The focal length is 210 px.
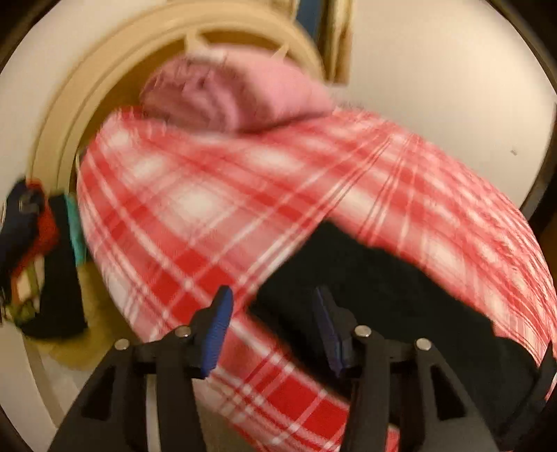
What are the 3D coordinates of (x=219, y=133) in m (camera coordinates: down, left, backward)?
(-0.243, 0.124, -0.448)

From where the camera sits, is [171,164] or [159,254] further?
[171,164]

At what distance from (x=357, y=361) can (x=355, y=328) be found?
0.59 inches

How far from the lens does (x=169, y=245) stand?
0.784ft

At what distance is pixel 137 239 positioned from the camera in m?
0.243

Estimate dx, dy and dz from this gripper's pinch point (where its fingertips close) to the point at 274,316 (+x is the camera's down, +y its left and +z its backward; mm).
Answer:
(37, -3, -49)

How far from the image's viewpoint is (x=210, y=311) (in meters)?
0.091

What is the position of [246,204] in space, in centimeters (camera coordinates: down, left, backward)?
(-4.3, 3.4, -28.4)

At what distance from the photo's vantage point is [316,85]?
59.9cm

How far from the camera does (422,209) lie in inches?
13.52

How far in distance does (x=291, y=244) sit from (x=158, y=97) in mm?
604

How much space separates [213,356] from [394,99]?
2062 millimetres

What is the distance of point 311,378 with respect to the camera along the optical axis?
14.3 centimetres

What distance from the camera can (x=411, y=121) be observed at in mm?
1366

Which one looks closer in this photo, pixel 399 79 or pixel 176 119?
pixel 176 119

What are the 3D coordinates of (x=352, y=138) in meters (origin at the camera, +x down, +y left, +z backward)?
(-0.307, -0.250, -0.579)

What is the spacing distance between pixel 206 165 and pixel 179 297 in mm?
236

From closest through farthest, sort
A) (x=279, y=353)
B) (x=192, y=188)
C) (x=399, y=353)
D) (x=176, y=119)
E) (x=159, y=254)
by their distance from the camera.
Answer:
(x=399, y=353)
(x=279, y=353)
(x=159, y=254)
(x=192, y=188)
(x=176, y=119)

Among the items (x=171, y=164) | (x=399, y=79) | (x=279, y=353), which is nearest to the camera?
(x=279, y=353)

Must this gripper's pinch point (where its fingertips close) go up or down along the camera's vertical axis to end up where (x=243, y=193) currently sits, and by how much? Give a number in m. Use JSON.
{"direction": "up", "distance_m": 0.096}

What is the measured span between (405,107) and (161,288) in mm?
2062

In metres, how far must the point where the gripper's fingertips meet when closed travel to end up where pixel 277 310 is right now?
0.060

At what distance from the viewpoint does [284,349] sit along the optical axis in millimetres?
161

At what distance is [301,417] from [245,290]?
0.131 m

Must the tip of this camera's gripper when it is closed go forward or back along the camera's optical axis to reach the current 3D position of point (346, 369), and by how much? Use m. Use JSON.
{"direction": "back", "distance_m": 0.070}

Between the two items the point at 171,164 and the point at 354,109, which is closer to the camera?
the point at 171,164

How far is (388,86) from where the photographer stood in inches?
50.09
